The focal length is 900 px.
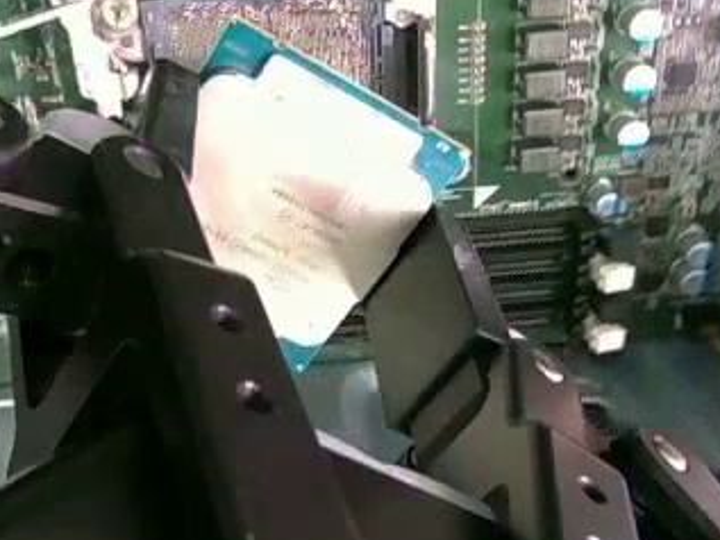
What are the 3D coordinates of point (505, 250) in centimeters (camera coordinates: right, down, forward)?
(4.0, -0.6, 26.2)

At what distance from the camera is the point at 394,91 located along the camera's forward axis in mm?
234

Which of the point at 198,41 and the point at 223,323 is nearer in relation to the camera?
the point at 223,323

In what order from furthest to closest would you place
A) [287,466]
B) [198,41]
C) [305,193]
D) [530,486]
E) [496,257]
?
[496,257] → [198,41] → [305,193] → [530,486] → [287,466]

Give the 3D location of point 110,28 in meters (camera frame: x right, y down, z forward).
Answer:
(-0.061, -0.059, 0.212)

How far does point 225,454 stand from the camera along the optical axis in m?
0.07

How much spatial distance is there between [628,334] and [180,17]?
16.3 centimetres

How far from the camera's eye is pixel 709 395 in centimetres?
26.4

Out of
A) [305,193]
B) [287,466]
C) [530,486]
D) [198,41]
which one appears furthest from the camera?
[198,41]

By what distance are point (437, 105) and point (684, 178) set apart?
0.239 feet

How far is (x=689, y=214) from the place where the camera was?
0.26 meters

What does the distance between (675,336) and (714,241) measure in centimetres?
3.3

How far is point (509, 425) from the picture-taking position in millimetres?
114

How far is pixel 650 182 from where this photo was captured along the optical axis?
258 mm

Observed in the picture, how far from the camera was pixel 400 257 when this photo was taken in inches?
6.23

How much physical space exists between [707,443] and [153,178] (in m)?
0.19

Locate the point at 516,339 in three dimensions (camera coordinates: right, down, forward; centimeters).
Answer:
(2.2, 1.0, 13.3)

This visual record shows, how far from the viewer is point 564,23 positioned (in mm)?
230

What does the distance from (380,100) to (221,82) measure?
0.087 ft

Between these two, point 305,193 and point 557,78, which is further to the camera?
point 557,78

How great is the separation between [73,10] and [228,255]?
0.279 ft

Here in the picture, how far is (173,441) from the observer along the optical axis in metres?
0.08
